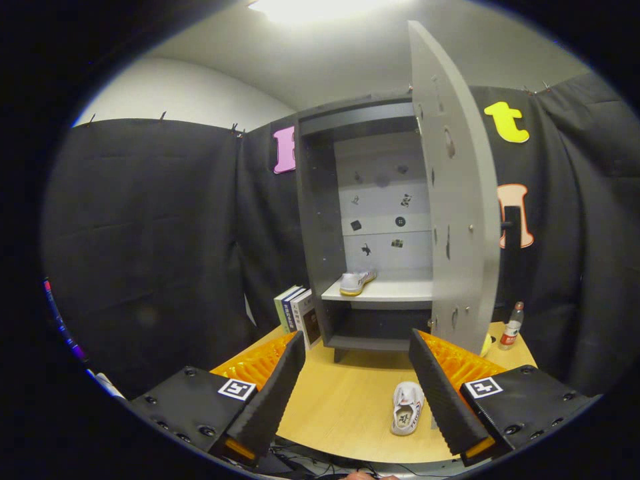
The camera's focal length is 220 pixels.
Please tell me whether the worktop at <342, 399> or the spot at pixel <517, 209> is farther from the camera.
the spot at pixel <517, 209>
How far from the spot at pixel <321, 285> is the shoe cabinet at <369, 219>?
around 341 mm
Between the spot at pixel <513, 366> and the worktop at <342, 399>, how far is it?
around 570 mm
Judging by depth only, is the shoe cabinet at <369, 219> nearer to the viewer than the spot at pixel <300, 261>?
yes
